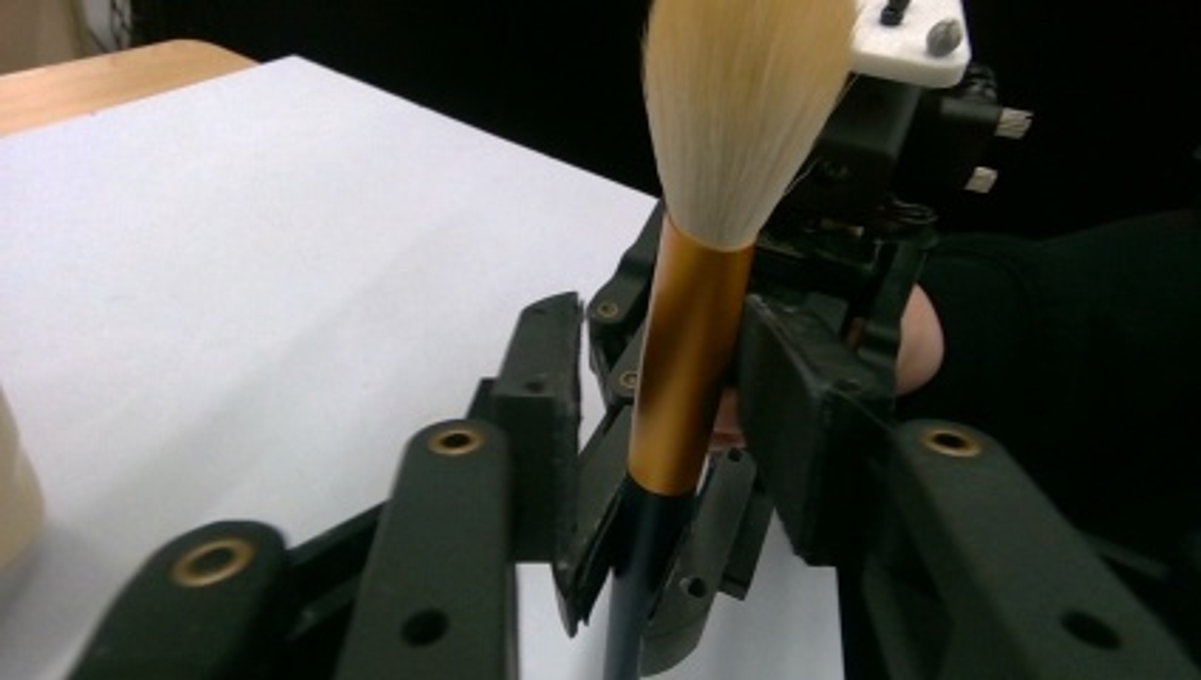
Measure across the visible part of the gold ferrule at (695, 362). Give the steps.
Real size: about 1.3 cm
Opposite edges: (643, 352), (727, 369)
Apparent size = sqrt((727 - 643)^2 + (369 - 352)^2) = 86 px
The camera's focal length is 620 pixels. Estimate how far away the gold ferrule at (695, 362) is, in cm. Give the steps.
Distance = focal length * real size / apparent size = 620 * 1.3 / 86 = 9.4 cm
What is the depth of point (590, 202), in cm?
48.8
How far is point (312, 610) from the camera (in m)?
0.065
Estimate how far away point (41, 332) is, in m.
0.256
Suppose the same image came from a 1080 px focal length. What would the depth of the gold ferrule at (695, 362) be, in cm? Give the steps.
Distance = focal length * real size / apparent size = 1080 * 1.3 / 86 = 16.3 cm
